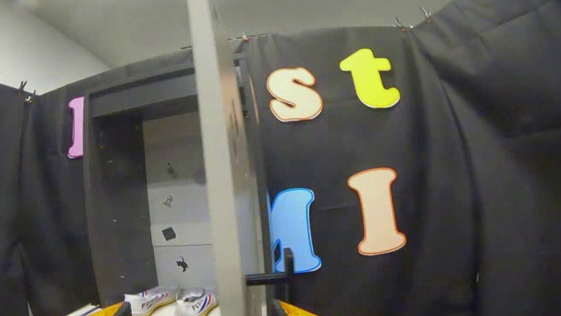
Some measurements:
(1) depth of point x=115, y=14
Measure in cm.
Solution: 181.2 cm
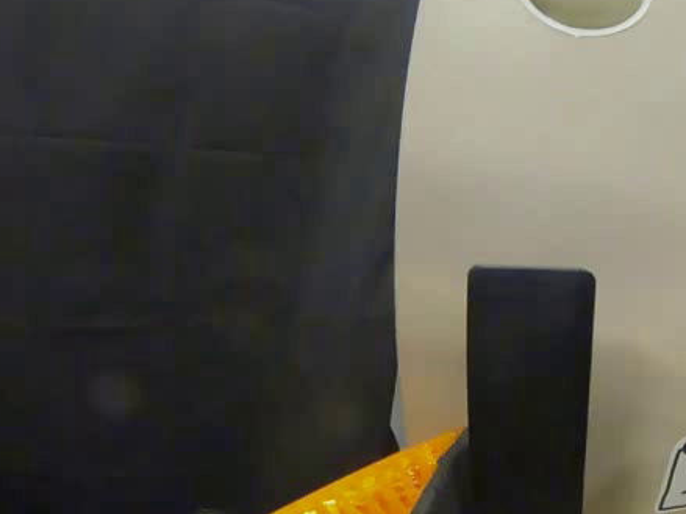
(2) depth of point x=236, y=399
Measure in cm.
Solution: 94.5 cm
